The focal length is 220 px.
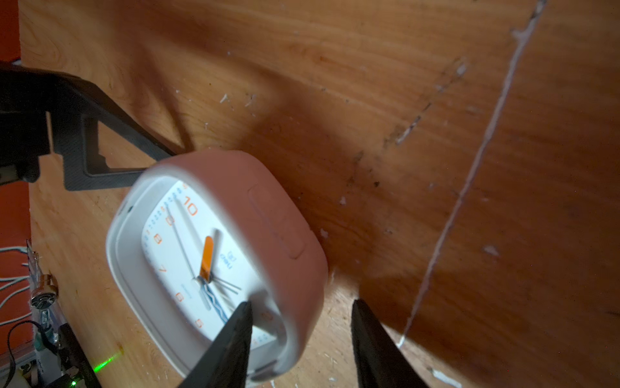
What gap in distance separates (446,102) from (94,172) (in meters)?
0.20

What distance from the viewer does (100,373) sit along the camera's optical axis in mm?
306

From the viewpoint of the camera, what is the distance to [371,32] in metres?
0.09

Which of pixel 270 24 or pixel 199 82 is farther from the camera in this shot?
pixel 199 82

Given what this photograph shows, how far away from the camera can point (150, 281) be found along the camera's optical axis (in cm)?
12.8

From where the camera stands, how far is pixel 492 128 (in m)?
0.07

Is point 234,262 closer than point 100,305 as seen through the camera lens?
Yes

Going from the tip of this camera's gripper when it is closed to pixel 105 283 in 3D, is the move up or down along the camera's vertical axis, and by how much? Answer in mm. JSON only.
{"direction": "down", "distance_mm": 53}

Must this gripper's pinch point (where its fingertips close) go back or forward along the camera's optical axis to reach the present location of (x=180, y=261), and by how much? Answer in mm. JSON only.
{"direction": "forward", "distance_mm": 24}

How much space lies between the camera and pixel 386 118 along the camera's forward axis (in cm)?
8.9

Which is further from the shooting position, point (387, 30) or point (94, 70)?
point (94, 70)

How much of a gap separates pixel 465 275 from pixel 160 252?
0.483ft

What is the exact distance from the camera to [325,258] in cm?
10.7

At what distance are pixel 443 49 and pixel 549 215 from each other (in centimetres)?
6.2

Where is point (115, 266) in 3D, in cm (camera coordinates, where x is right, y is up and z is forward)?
(-10.5, -4.0, 12.0)

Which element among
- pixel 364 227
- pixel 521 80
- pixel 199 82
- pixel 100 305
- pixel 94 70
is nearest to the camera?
pixel 521 80

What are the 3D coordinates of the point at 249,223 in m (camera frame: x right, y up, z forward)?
(-0.021, -0.012, 0.084)

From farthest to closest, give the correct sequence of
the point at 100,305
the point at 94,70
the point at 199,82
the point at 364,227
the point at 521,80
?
the point at 100,305 > the point at 94,70 > the point at 199,82 > the point at 364,227 > the point at 521,80

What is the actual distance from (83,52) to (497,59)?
13.04 inches

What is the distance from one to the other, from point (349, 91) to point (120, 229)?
132 millimetres

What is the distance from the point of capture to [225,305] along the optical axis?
0.369 feet

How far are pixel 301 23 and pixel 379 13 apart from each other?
3.6 centimetres

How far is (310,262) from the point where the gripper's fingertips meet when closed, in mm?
21

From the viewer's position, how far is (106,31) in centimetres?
19.0

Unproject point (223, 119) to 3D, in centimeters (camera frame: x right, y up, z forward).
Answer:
(-4.9, 4.0, 13.2)

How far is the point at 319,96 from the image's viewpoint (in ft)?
0.33

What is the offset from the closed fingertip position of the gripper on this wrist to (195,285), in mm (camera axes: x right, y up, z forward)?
(-60, 2, 23)
